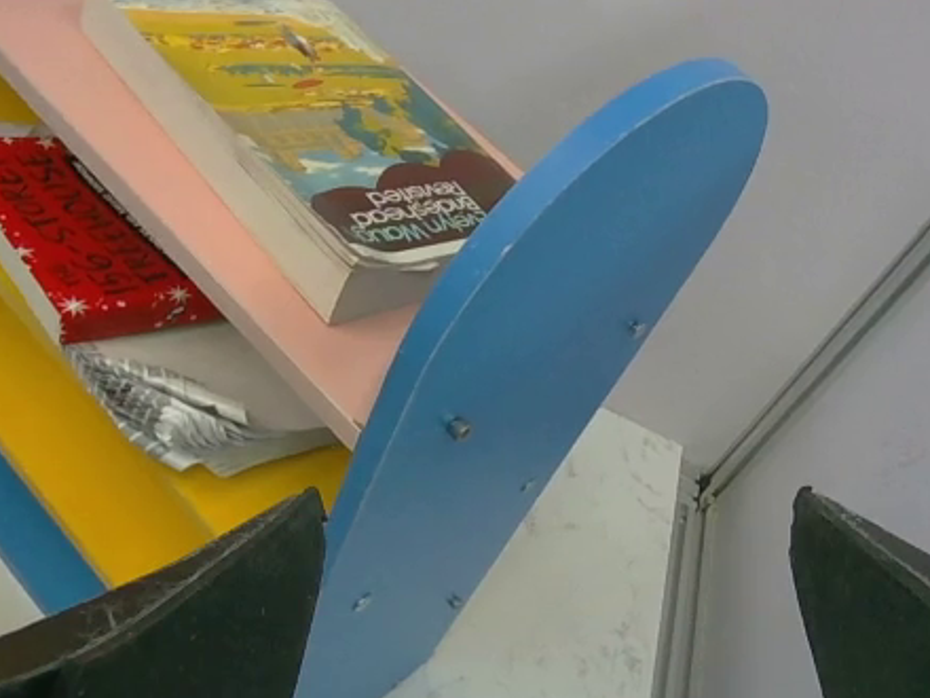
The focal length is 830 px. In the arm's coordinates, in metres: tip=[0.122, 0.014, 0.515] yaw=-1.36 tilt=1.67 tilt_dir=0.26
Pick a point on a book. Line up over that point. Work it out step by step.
Book: at (294, 121)
Going straight down, the gripper lands: below the picture
Error right in the picture ~ -0.087 m
Error up in the picture ~ 0.231 m
Picture right, in the arm's axes = (cos(yaw), sin(yaw)) = (cos(-1.36), sin(-1.36)) = (0.209, -0.978)
Picture up, in the arm's axes = (-sin(yaw), cos(yaw)) = (0.978, 0.209)
Move = error right * picture right + error up * picture up = -0.087 * (0.209, -0.978) + 0.231 * (0.978, 0.209) = (0.208, 0.133) m
Goal = tip + move = (0.122, 0.014) + (0.208, 0.133) = (0.330, 0.147) m
Distance to move = sqrt(0.208**2 + 0.133**2) = 0.247 m
Lined up before the move (within 0.02 m)? 0.247 >= 0.02, so no
